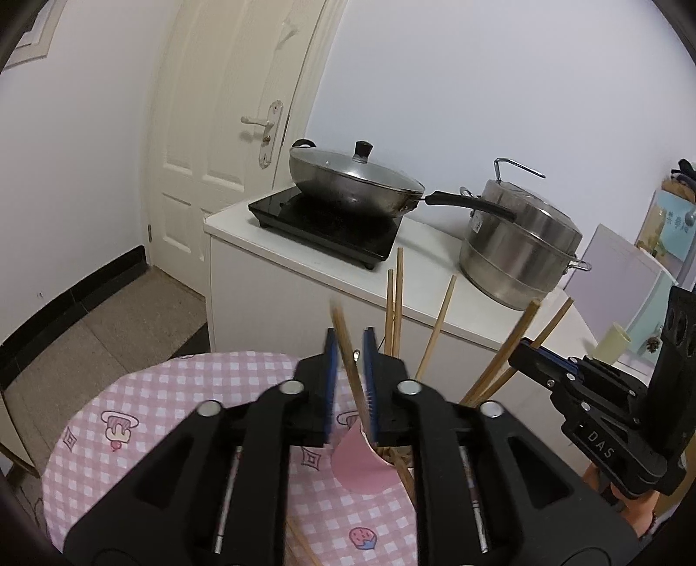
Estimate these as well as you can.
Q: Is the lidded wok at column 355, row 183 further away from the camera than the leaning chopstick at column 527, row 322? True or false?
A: True.
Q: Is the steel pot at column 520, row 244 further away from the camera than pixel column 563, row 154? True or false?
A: False.
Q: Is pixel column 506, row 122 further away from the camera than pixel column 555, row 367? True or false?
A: True.
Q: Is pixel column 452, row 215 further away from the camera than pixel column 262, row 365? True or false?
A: True.
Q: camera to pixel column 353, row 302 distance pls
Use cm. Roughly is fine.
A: 45
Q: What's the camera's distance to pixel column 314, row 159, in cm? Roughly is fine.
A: 51
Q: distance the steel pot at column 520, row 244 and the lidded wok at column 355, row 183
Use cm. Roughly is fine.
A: 35
